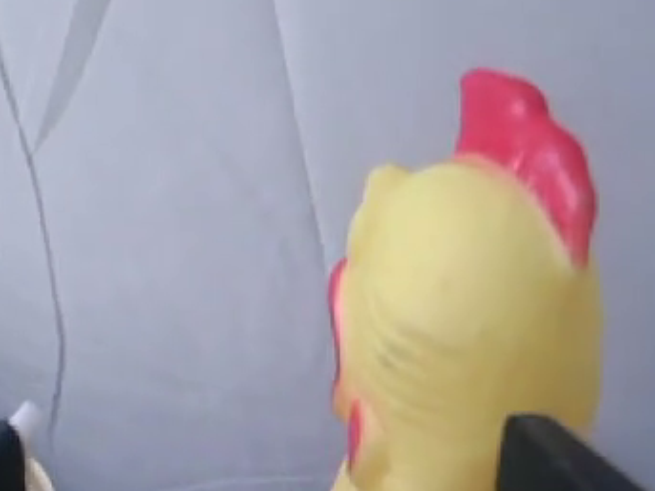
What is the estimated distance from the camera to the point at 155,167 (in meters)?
0.425

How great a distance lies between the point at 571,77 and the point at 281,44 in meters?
0.109

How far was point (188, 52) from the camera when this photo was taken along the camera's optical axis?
38.2 centimetres

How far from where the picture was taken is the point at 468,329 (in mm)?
142

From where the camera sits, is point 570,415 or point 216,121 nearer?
point 570,415

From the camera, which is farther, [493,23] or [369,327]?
[493,23]

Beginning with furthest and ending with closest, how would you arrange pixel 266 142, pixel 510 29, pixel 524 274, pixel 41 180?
pixel 41 180, pixel 266 142, pixel 510 29, pixel 524 274

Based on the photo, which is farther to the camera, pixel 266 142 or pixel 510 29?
pixel 266 142

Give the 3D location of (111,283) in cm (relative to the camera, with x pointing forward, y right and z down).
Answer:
(48.8, -11.3, 2.0)

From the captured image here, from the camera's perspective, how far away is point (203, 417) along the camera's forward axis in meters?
0.532

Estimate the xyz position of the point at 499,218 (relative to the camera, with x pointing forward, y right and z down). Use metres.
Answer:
(0.145, 0.026, -0.004)

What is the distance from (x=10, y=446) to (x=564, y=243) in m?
0.084

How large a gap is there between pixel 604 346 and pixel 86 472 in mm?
376

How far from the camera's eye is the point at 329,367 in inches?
18.33

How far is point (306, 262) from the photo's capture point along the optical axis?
1.411 ft

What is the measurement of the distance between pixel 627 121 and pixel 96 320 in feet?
1.002

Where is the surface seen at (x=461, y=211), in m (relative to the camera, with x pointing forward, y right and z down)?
(0.148, 0.021, -0.005)

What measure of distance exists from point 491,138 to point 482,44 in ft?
0.615

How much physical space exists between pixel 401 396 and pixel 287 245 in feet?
0.925

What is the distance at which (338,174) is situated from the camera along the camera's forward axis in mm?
394

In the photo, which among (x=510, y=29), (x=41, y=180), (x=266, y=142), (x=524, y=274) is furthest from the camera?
(x=41, y=180)

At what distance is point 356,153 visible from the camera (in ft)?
1.262

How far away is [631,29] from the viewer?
0.311m
